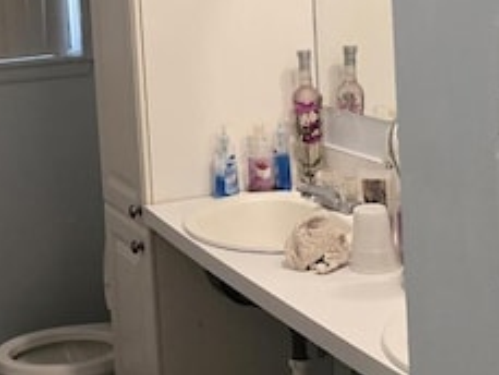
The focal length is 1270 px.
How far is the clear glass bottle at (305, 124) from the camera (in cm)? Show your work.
Endpoints: (306, 50), (308, 181)
Actual size ≈ 32.5 cm
Size in pixels = sqrt((308 - 306)^2 + (181 - 50)^2) = 131 px
Depth = focal length * actual size / size in pixels = 1270 * 32.5 / 131 = 315.1 cm
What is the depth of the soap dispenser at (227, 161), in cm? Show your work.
Endpoints: (224, 131), (225, 197)
Actual size ≈ 16.5 cm
Size in pixels = sqrt((225 - 224)^2 + (197 - 131)^2) = 66 px
Depth = focal length * actual size / size in pixels = 1270 * 16.5 / 66 = 317.5 cm
